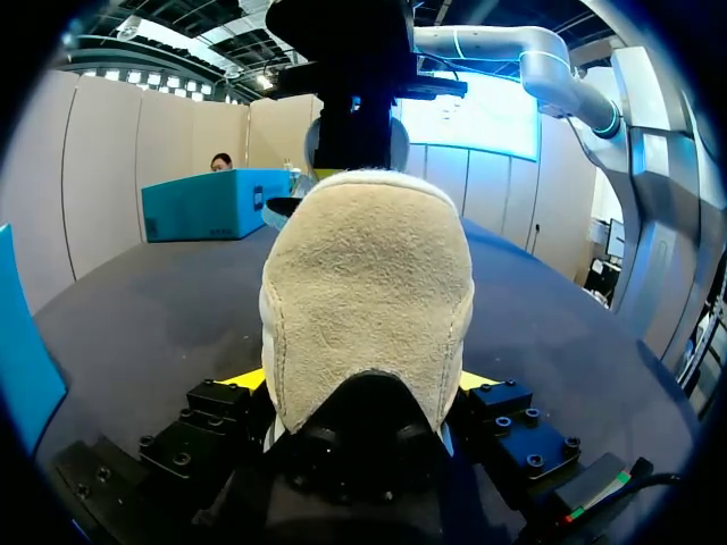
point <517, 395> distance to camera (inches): 2.8
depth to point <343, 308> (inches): 3.0
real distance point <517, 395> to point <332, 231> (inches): 3.7
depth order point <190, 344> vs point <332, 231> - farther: point <190, 344>
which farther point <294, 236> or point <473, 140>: point <473, 140>
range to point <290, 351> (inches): 3.1
